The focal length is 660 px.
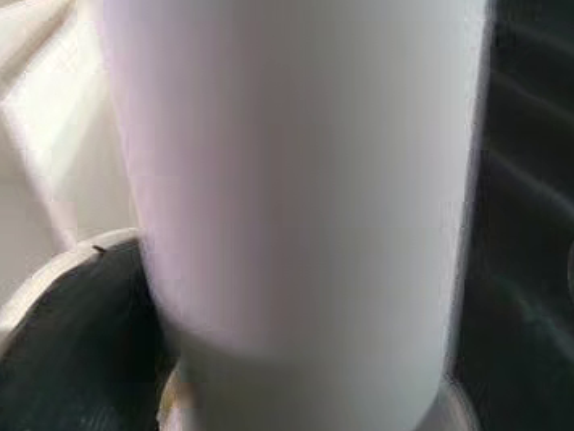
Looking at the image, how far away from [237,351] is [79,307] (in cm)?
1.7

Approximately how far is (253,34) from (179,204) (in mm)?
19

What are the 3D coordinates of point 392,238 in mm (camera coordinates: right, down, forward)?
(10, 2, 64)

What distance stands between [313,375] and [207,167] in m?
0.03

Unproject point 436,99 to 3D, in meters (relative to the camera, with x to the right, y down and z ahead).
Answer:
(0.014, -0.011, 0.059)

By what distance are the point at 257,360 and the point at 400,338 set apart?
0.053 feet

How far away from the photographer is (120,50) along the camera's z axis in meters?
0.06

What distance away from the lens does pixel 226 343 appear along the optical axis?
71mm

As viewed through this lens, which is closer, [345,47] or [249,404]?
[345,47]

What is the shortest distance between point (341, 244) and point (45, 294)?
0.119ft

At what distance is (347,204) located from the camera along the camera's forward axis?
0.06m

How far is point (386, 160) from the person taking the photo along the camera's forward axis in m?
0.06

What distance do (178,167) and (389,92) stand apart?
21mm

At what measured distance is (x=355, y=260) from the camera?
0.209 feet

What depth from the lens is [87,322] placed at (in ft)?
0.23

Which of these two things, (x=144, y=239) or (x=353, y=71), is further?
(x=144, y=239)

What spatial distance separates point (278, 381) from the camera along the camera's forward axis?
0.07 m

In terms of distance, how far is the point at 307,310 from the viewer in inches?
2.62

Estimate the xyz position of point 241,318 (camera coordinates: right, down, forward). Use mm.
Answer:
(-5, 11, 69)

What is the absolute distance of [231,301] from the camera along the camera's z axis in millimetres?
68
